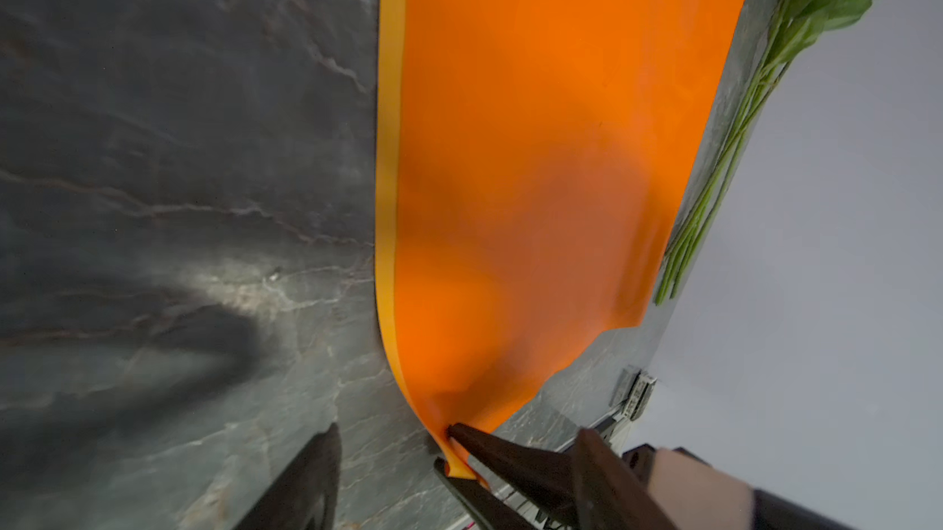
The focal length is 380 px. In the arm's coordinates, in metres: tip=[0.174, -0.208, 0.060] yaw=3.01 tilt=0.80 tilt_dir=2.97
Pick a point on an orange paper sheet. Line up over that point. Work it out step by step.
Orange paper sheet: pixel (544, 109)
Going straight down, the gripper lands at: (336, 354)
Gap right in the picture ~ 0.100 m
Gap up in the picture ~ 0.060 m
Picture right, in the arm's axes = (cos(yaw), sin(yaw)) = (cos(3.01), sin(3.01)) = (-0.991, 0.131)
Picture up, in the arm's axes = (-sin(yaw), cos(yaw)) = (-0.131, -0.991)
Move = gap right * picture right + gap up * picture up = 0.100 * (-0.991, 0.131) + 0.060 * (-0.131, -0.991) = (-0.107, -0.046) m
Goal = tip + move = (0.174, -0.208) + (-0.107, -0.046) = (0.067, -0.254) m
Distance to move = sqrt((-0.107)**2 + (-0.046)**2) = 0.116 m
Lined up already (within 0.02 m)? 0.116 >= 0.02, so no
